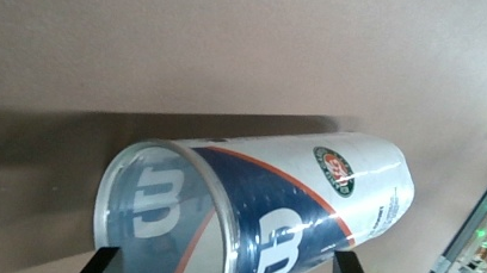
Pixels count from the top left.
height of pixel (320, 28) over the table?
It's 0.0 inches up.
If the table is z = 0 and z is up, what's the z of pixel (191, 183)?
It's 1.1 inches up.
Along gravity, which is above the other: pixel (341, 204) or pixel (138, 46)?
It's pixel (341, 204).
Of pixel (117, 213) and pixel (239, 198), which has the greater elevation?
Pixel (239, 198) is higher.
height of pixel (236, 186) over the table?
Its height is 2.2 inches.
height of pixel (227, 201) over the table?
It's 2.3 inches up.
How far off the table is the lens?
The camera is at 5.3 inches.
